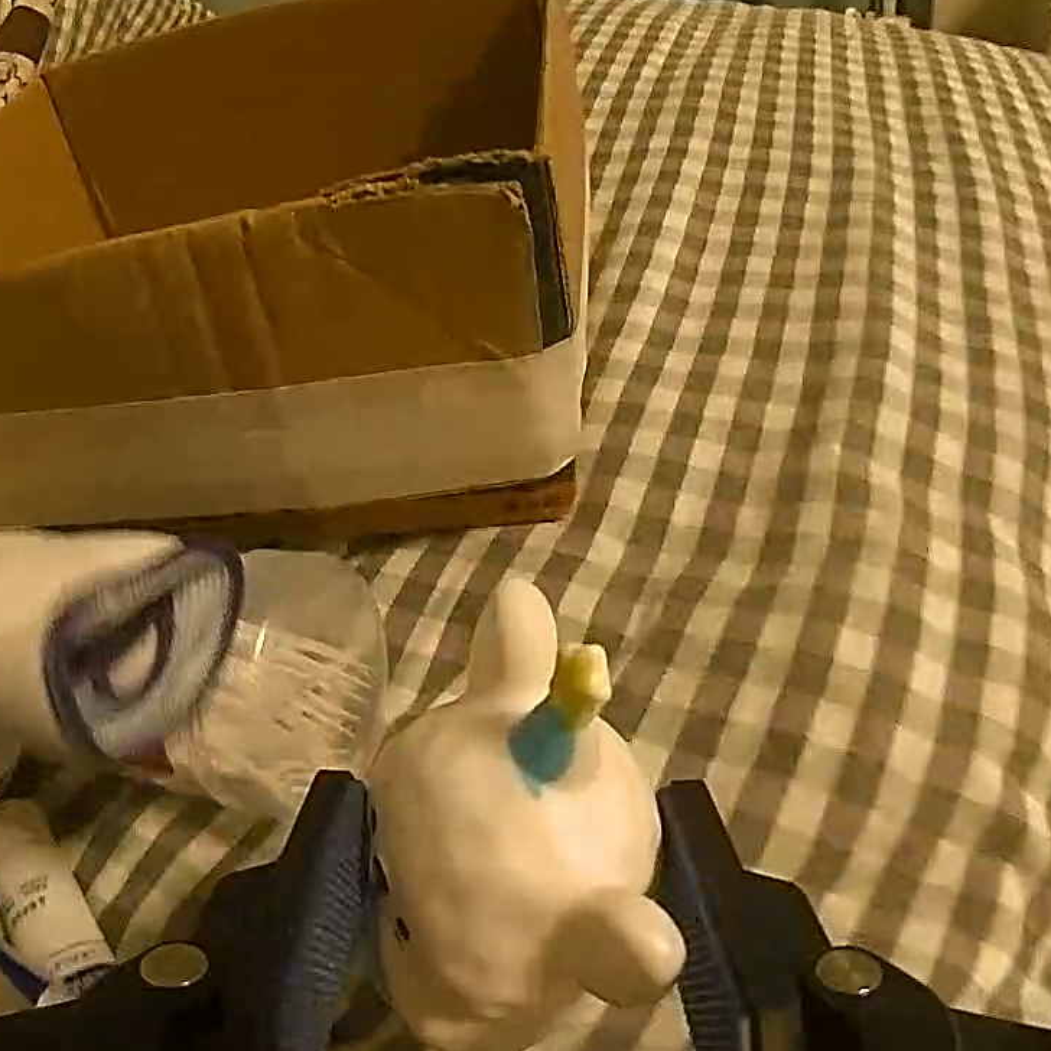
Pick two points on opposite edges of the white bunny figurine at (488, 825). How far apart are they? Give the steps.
Actual size ≈ 3.4 cm
Edge pixels: (375, 847), (655, 795)
Size in pixels = √((655 - 375)² + (847 - 795)²) = 285 px
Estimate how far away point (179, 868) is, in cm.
20.3
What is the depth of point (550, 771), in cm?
9.4
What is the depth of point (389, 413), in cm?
21.5
